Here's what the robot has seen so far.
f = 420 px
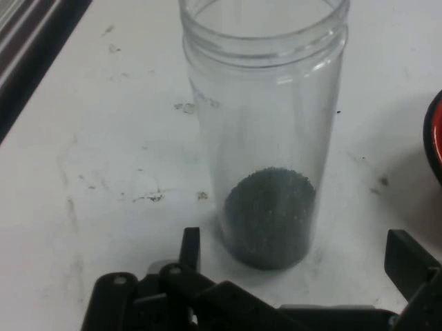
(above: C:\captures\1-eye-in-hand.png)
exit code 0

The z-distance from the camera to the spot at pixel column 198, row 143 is 35 cm.
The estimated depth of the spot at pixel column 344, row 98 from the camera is 37 cm.
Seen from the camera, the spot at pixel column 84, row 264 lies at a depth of 29 cm.
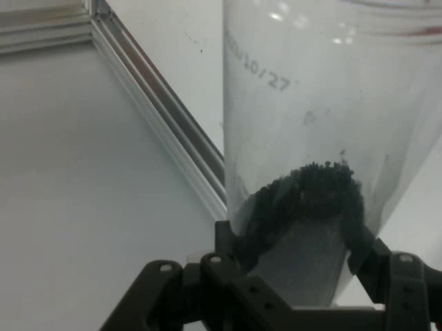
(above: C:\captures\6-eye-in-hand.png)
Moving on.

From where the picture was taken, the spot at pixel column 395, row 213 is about 35 cm away.
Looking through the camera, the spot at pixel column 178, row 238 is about 68 cm away.
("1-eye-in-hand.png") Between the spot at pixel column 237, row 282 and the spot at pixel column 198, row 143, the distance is 13 cm.
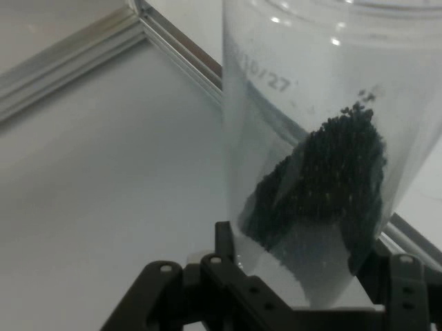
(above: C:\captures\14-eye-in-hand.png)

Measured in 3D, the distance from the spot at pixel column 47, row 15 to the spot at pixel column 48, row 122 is 32 cm.
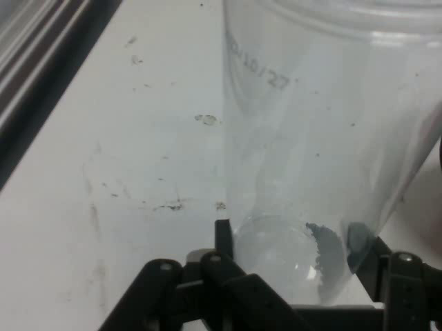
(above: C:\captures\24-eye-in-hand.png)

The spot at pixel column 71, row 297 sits 30 cm from the camera.
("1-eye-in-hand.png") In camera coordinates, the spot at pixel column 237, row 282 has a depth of 27 cm.
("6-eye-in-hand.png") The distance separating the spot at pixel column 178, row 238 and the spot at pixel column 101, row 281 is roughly 14 cm.
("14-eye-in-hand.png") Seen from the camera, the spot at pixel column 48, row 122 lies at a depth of 86 cm.
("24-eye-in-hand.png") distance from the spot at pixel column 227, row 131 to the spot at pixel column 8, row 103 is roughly 28 cm
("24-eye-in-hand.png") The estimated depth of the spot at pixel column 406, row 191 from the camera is 32 cm.
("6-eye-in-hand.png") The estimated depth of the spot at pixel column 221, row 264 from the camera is 13 cm.
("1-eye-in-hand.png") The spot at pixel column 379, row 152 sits 33 cm from the camera.
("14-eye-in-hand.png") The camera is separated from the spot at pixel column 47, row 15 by 101 cm.
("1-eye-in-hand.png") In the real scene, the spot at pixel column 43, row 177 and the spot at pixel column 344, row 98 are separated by 26 cm, point to point.
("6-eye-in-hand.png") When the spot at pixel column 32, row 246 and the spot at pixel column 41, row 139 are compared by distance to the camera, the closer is the spot at pixel column 32, row 246.
